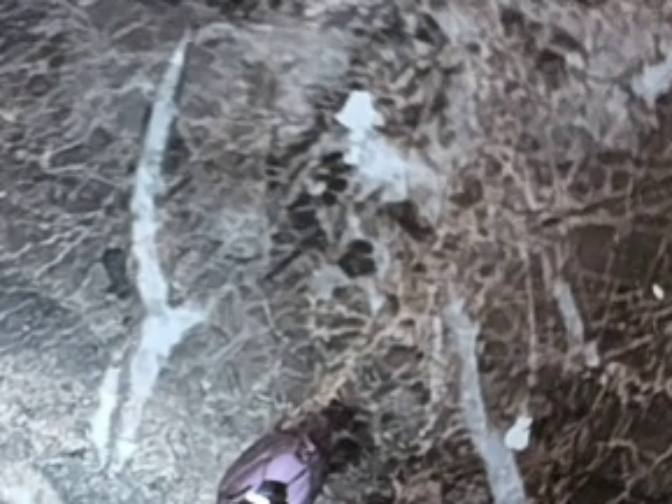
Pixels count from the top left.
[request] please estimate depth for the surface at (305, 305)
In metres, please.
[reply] approx. 0.123 metres
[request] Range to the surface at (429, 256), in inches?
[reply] approx. 4.7 inches
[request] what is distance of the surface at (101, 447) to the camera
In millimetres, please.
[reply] approx. 129 millimetres
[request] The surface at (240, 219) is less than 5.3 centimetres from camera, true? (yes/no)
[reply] no
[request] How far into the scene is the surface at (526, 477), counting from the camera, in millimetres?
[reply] approx. 117 millimetres
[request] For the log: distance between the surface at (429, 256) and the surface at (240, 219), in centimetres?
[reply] approx. 3.0 centimetres
